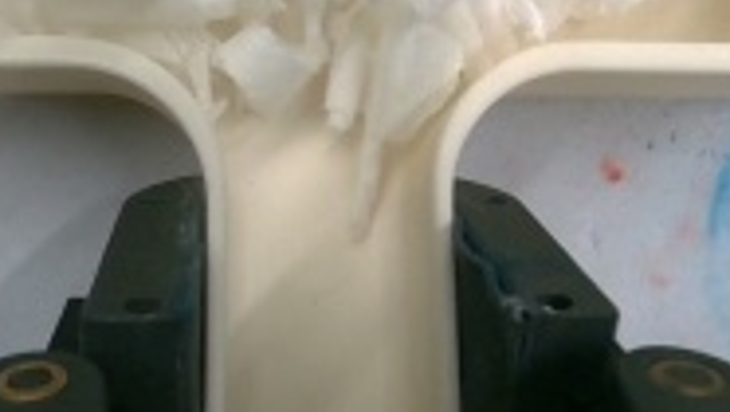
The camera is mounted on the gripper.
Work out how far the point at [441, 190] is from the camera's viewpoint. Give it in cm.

9.6 centimetres.

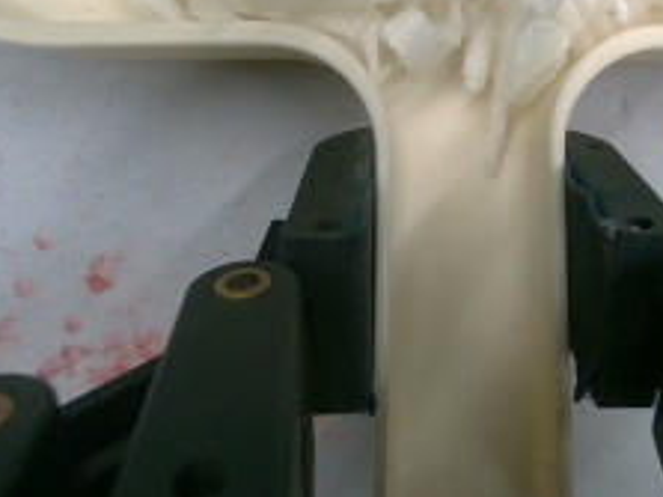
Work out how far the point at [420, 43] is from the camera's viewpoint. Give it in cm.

9.2 centimetres.

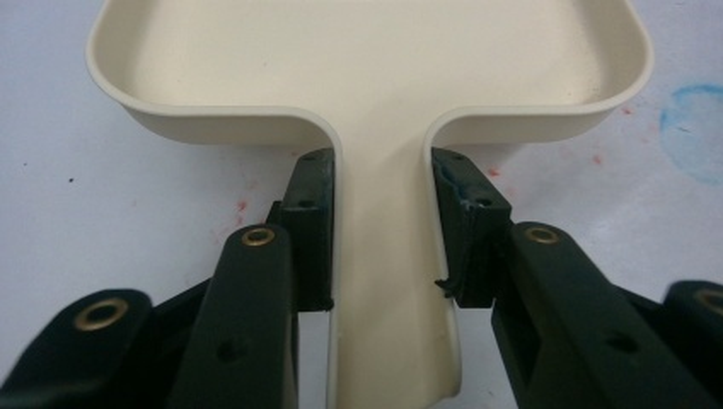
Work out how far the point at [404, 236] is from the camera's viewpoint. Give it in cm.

10.5 centimetres.

